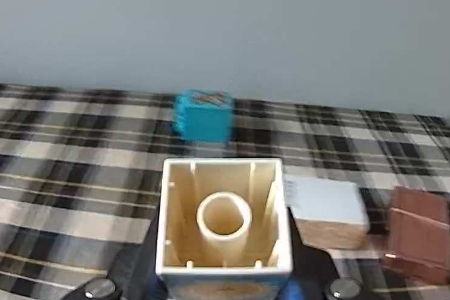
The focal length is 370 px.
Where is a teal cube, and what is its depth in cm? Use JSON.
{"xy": [203, 115], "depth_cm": 28.8}
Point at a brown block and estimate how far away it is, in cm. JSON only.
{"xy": [419, 242], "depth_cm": 19.2}
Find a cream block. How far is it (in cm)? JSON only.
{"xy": [224, 224], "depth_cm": 10.5}
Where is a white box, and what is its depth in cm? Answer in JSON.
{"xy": [328, 211], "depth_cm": 20.2}
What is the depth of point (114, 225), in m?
0.210
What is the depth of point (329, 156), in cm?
29.5
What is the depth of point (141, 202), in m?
0.230
